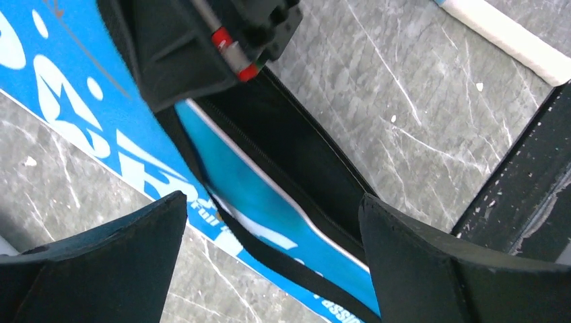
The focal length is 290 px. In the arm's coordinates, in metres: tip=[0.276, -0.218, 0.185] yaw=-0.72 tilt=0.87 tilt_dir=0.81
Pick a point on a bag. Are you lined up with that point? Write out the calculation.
Bag: at (269, 202)
Where the gripper would land, going straight down: (273, 175)
Offset right in the image ≈ -0.004 m
Offset up in the image ≈ -0.027 m
Image right, in the arm's axes = (cos(yaw), sin(yaw)) = (cos(-0.72), sin(-0.72)) = (0.752, -0.659)
Image up, in the arm's axes = (-sin(yaw), cos(yaw)) = (0.659, 0.752)
Move = offset right * image right + offset up * image up = -0.004 * (0.752, -0.659) + (-0.027) * (0.659, 0.752) = (-0.021, -0.018) m
New position = tip + move = (0.276, -0.218) + (-0.021, -0.018) = (0.255, -0.236) m
Distance to move = sqrt((-0.021)^2 + (-0.018)^2) = 0.028 m
Lined up (within 0.02 m)? 0.028 >= 0.02, so no
